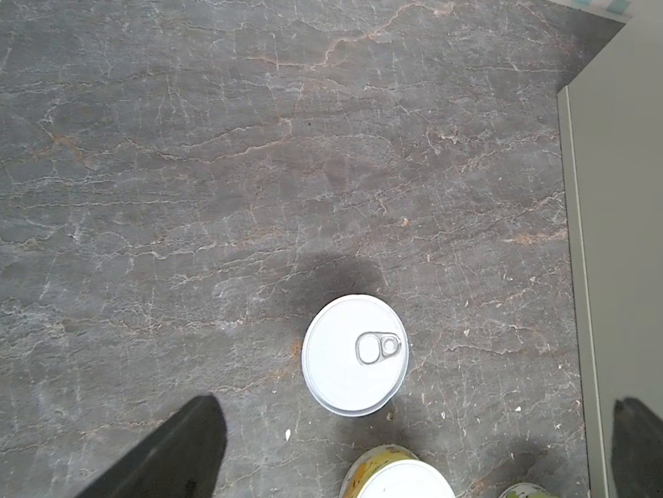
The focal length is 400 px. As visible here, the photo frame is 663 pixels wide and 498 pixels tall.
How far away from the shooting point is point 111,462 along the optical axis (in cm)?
33.2

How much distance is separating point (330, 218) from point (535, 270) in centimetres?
21.3

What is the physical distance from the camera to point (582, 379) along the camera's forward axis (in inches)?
14.07

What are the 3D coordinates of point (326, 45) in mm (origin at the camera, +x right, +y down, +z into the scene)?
(-4, -209, 426)

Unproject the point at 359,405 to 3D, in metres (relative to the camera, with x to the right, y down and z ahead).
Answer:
(0.023, 0.098, 0.290)

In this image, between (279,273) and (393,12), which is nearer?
(279,273)

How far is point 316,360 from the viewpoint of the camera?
0.967 ft

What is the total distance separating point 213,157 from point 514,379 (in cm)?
33.4

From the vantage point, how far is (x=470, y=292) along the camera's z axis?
37.2cm

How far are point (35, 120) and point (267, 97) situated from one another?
18.7 cm

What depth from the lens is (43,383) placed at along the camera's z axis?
342 millimetres

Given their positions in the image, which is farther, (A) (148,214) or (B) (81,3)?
(B) (81,3)

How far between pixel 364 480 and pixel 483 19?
1.563 ft

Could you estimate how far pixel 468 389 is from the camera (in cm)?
35.3

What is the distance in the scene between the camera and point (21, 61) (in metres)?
0.397

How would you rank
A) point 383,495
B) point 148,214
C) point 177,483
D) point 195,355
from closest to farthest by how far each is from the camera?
point 177,483
point 383,495
point 195,355
point 148,214

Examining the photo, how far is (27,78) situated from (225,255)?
22.5 centimetres

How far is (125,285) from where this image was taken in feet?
1.179

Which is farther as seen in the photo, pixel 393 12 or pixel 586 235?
pixel 393 12

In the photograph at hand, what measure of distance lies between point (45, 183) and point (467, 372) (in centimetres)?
38.1

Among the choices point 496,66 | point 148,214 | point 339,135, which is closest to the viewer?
point 148,214

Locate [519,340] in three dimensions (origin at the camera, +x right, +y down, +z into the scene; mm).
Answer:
(179, 81, 365)

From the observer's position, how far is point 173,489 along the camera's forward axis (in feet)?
0.304
